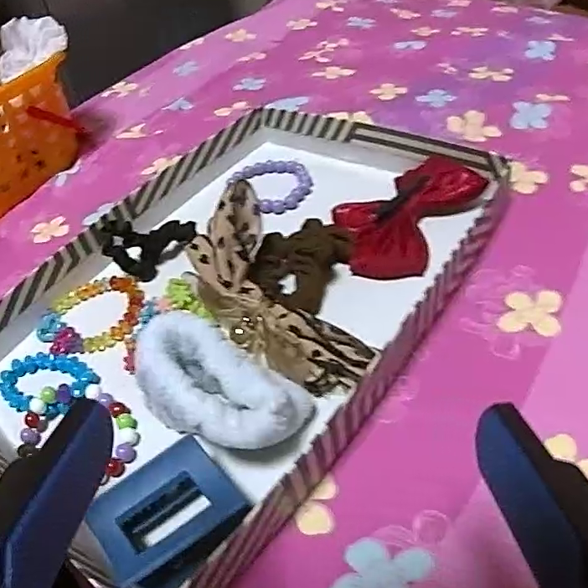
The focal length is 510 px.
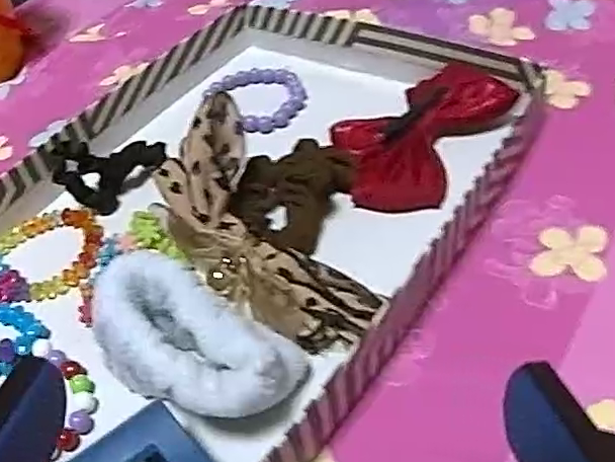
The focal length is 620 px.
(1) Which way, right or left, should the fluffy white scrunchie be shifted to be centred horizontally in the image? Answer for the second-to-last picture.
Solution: right
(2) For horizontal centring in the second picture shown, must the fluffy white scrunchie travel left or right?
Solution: right
